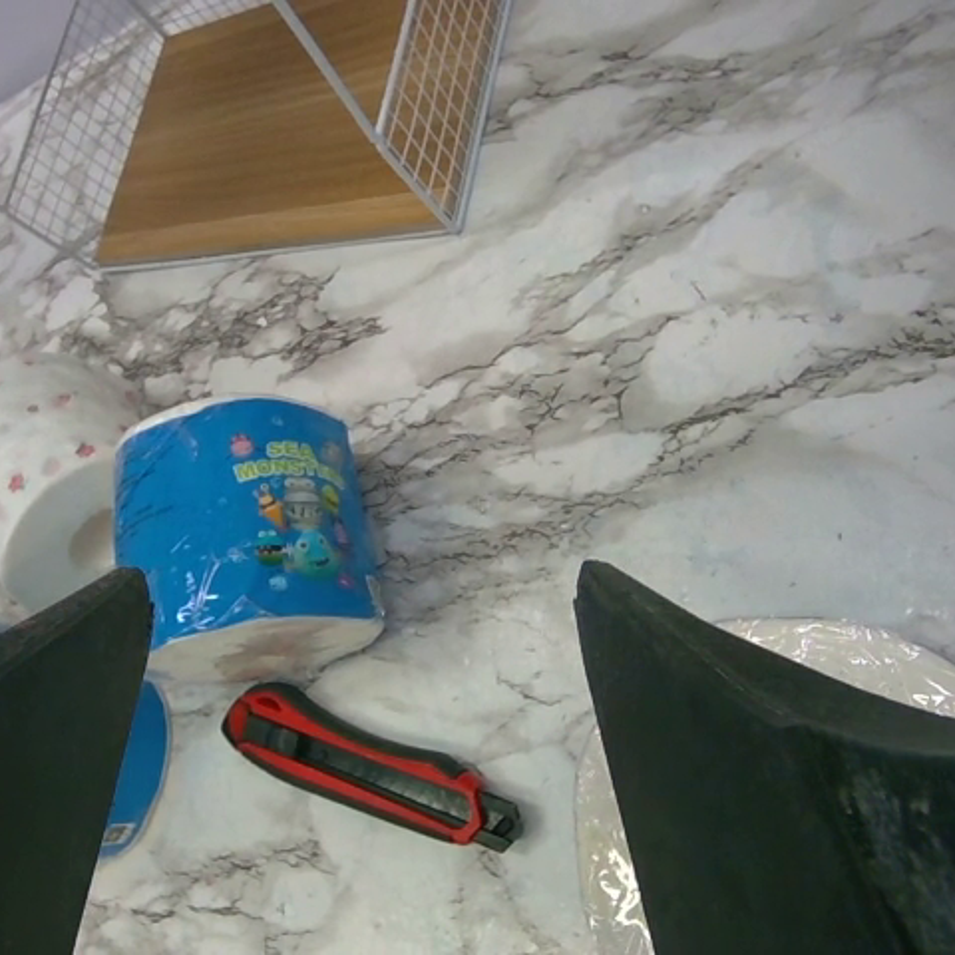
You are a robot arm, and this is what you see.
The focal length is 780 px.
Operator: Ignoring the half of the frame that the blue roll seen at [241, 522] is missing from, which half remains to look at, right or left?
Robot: left
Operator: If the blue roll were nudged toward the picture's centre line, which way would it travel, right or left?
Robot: right
